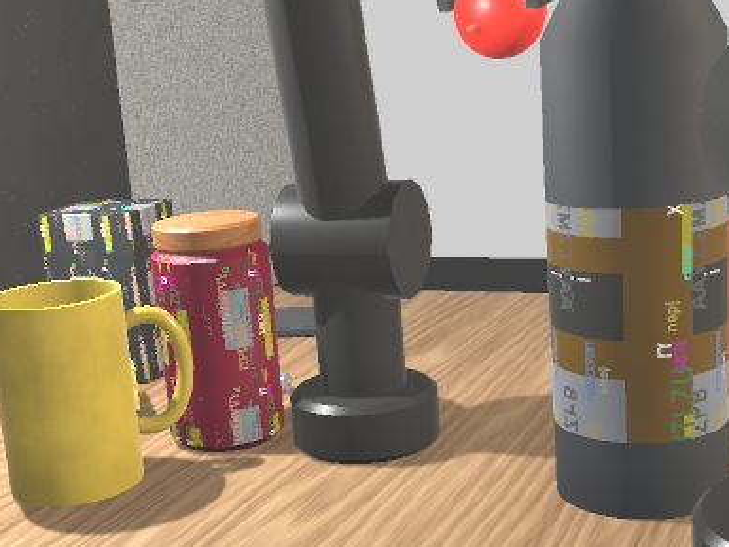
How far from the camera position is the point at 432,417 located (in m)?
0.724

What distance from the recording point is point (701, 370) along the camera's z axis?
594 millimetres

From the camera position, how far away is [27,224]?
111.6 cm

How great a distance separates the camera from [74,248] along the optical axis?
2.942 feet

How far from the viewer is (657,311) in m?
0.582

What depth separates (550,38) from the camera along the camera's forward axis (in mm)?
587

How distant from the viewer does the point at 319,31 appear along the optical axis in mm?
650

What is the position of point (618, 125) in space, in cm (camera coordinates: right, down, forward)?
(11.6, -6.7, 56.7)

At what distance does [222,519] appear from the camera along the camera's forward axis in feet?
2.106

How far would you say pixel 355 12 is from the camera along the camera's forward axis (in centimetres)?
65.9
